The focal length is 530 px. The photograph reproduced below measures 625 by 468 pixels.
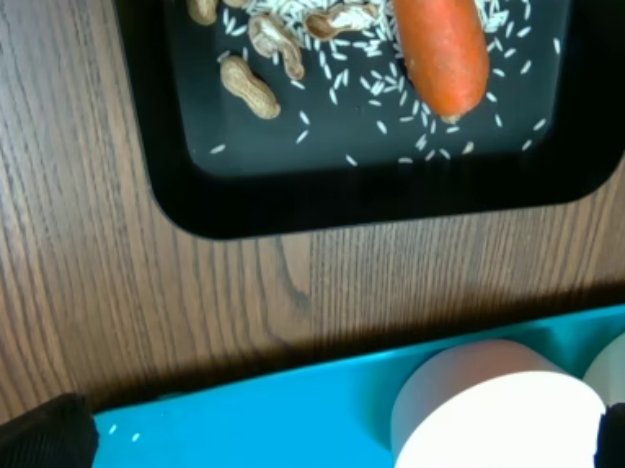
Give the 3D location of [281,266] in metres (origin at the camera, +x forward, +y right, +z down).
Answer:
(0.256, -0.014, 0.016)

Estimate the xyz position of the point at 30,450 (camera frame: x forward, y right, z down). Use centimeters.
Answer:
(7.9, -4.1, 3.2)

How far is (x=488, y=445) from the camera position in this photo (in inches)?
10.44

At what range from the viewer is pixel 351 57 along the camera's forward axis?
0.21 m

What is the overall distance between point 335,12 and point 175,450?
23.8 centimetres

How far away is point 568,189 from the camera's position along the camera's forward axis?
0.22 m

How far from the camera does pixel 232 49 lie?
0.21 m

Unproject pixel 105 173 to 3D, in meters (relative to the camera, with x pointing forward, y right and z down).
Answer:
(0.225, -0.085, -0.025)

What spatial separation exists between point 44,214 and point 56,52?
67 millimetres

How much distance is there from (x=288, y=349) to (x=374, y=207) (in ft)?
0.33

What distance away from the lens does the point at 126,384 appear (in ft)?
0.90

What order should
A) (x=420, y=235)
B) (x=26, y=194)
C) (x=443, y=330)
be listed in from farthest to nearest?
(x=443, y=330)
(x=420, y=235)
(x=26, y=194)

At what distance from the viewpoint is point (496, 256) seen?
0.889ft

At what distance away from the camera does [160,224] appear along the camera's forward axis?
0.24m

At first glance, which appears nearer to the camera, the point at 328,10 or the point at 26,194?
the point at 328,10

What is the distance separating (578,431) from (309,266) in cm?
16.5

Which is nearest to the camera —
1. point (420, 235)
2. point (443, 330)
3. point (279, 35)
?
point (279, 35)

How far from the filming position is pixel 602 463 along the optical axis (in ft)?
0.30

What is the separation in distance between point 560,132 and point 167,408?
23.7cm

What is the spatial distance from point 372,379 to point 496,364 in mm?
70

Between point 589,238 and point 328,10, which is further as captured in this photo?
point 589,238

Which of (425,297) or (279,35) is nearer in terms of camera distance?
(279,35)

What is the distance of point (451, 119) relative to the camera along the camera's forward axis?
0.23 meters
